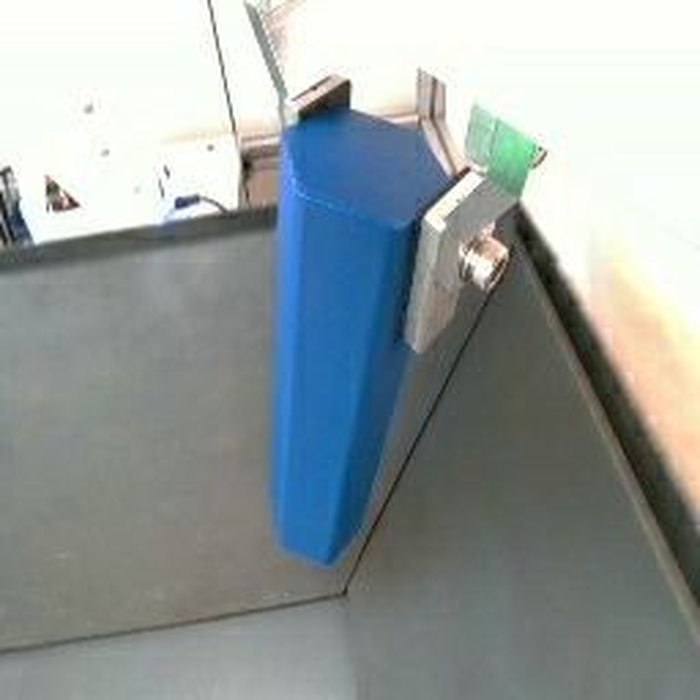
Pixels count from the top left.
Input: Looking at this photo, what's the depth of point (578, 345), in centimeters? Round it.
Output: Its depth is about 26 cm.
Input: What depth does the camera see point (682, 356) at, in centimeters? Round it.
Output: That's 28 cm.
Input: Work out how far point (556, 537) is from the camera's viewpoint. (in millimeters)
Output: About 220 mm from the camera.
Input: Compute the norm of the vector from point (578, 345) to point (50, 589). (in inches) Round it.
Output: About 15 in.
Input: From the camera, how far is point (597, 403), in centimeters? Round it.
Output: Roughly 23 cm.
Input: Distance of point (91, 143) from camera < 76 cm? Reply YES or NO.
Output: YES
